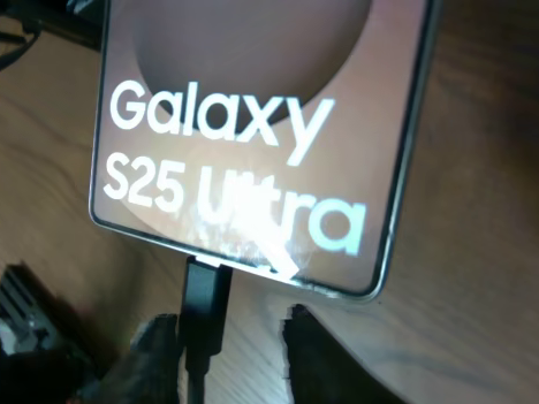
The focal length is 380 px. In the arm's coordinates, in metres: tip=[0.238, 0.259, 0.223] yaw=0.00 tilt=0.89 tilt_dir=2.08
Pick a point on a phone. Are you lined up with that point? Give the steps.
Phone: pixel (250, 137)
Where the gripper would land if lowered straight down: (217, 342)
Error right in the image ≈ 0.021 m
Error up in the image ≈ 0.042 m
Image right, in the arm's axes = (cos(yaw), sin(yaw)) = (cos(0.00), sin(0.00)) = (1.000, 0.000)
Image up, in the arm's axes = (-sin(yaw), cos(yaw)) = (0.000, 1.000)
Move = error right × image right + error up × image up = 0.021 × (1.000, 0.000) + 0.042 × (0.000, 1.000) = (0.021, 0.042) m
Target = tip + move = (0.238, 0.259) + (0.021, 0.042) = (0.259, 0.301) m
Length of the move = √(0.021² + 0.042²) = 0.047 m
Lined up (within 0.02 m)? 0.047 ≥ 0.02, so no
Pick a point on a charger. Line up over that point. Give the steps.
Charger: pixel (203, 302)
Where the gripper would land if lowered straight down: (217, 342)
Error right in the image ≈ 0.000 m
Error up in the image ≈ 0.010 m
Image right, in the arm's axes = (cos(yaw), sin(yaw)) = (cos(0.00), sin(0.00)) = (1.000, 0.000)
Image up, in the arm's axes = (-sin(yaw), cos(yaw)) = (0.000, 1.000)
Move = error right × image right + error up × image up = 0.000 × (1.000, 0.000) + 0.010 × (0.000, 1.000) = (0.000, 0.010) m
Target = tip + move = (0.238, 0.259) + (0.000, 0.010) = (0.238, 0.269) m
Length of the move = √(0.000² + 0.010²) = 0.010 m
Lined up already (within 0.02 m)? 0.010 < 0.02, so yes
